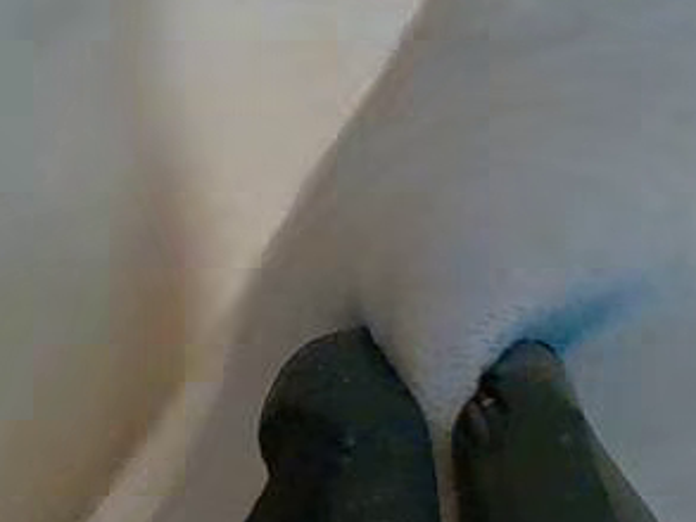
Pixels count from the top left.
Work out which of the point at [336, 480] and the point at [542, 316] is closer to the camera.

the point at [336, 480]

How far does the point at [276, 411] lie from the point of view of this shot (centimeters)?

8.1 cm

Distance from camera to the point at [355, 323]: does it exceed 4 cm?

yes

Please report the distance between the lens and the point at [561, 399]. Give it in centimeters.

8.0 cm

Say the depth of the point at [549, 508]. Give it in centimeters.

6.7 cm

